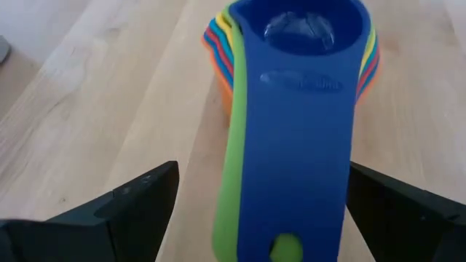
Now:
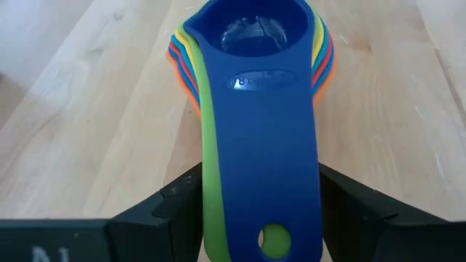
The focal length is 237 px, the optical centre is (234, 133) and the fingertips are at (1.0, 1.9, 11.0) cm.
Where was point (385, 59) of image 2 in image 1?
[413, 61]
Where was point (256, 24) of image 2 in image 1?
[303, 20]
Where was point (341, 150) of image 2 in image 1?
[367, 151]
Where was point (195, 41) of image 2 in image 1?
[239, 28]
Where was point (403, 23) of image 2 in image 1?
[432, 26]
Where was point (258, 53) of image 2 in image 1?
[303, 52]
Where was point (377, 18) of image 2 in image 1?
[406, 19]
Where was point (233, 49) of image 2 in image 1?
[276, 44]
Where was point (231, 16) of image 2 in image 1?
[278, 8]
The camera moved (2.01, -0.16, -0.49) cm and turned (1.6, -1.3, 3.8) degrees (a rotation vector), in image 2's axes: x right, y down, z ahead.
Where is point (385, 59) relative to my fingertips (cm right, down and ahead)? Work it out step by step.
Same point in image 1: (413, 61)
Lens distortion: small
With the camera's turn undone = (413, 61) rotated by (-1.6, 1.3, -3.8) degrees = (415, 55)
Parallax in x = 415 - 385 = 30 px
Pixels from centre = 415 - 234 = 181 px
Depth = (focal length × move right - pixels from centre × move ahead) / parallax = (237 × 2.01 - 181 × (-0.49)) / 30 = (476.37 - (-88.69)) / 30 = 565.06 / 30 = 18.8 cm
Right of the camera ≈ 12.1 cm
Down from the camera ≈ -6.0 cm
From the fingertips = (right, down, depth) - fingertips = (12.1, -6.0, 18.8) - (1.0, 1.9, 11.0) = (11.1, -7.9, 7.8) cm
Between the fingers? no
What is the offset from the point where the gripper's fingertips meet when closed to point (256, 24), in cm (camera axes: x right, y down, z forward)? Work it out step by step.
Same point in image 1: (303, 20)
Lens distortion: small
With the camera's turn undone = (303, 20) rotated by (-1.6, 1.3, -3.8) degrees = (301, 23)
Parallax in x = 301 - 256 = 45 px
Pixels from centre = 301 - 234 = 67 px
Depth = (focal length × move right - pixels from centre × move ahead) / parallax = (237 × 2.01 - 67 × (-0.49)) / 45 = (476.37 - (-32.83)) / 45 = 509.2 / 45 = 11.3 cm
Right of the camera = (x - centre x) × depth / focal length = (256 - 234) × 11.3 / 237 = 1.0 cm
Down from the camera = (y - centre y) × depth / focal length = (24 - 133) × 11.3 / 237 = -5.2 cm
From the fingertips = (right, down, depth) - fingertips = (1.0, -5.2, 11.3) - (1.0, 1.9, 11.0) = (0.0, -7.1, 0.3) cm
Between the fingers? no
